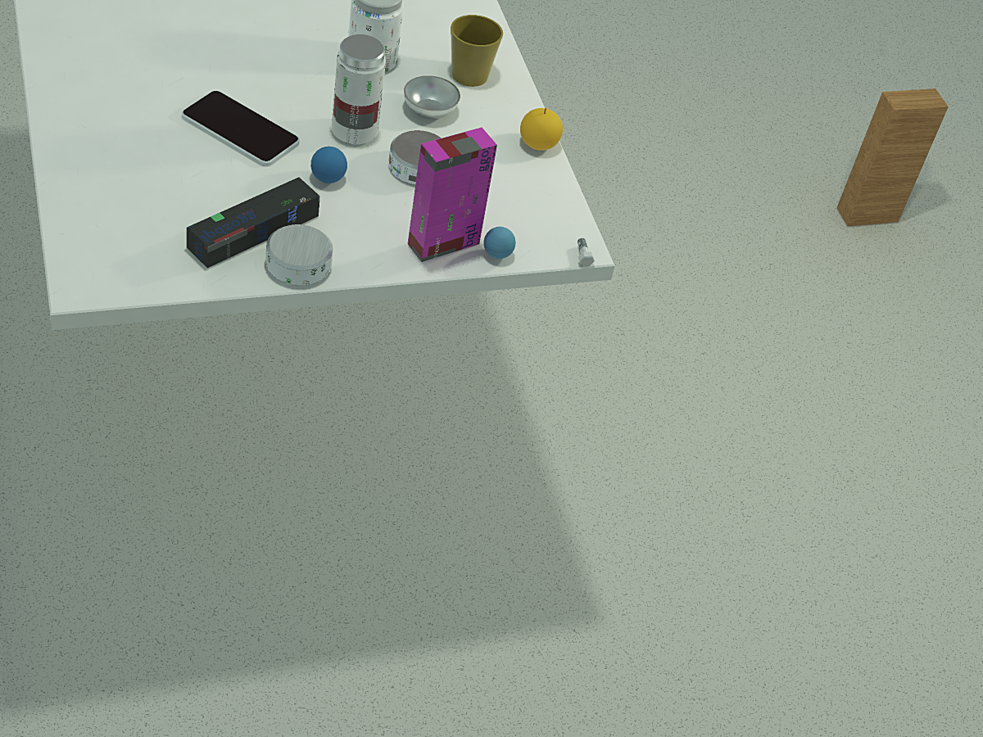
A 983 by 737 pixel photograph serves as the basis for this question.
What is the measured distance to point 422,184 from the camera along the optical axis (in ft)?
6.654

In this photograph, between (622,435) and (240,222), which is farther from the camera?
(622,435)

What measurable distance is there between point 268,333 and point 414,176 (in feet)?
2.895

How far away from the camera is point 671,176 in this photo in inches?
136.68

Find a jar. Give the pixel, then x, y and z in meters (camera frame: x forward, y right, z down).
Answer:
(358,89), at (2.168, -0.181, -0.379)

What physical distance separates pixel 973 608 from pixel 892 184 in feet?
3.283

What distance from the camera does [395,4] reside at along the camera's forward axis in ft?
7.488

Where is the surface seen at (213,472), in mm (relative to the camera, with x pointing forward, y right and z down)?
(2749, -480, 180)

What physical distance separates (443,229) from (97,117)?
52.9 centimetres

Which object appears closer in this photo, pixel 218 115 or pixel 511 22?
pixel 218 115

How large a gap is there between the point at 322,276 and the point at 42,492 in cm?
88.8

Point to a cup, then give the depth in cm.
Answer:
(473, 48), 231.1 cm

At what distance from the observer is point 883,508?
114.35 inches

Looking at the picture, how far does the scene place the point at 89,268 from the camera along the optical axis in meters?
2.010

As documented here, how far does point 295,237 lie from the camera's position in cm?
204.9

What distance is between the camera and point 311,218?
2.125 m

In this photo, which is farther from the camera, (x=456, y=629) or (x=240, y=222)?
(x=456, y=629)

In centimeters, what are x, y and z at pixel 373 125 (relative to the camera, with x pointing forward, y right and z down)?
(222.7, -16.5, -33.9)

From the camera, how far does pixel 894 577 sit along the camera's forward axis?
280.0 cm
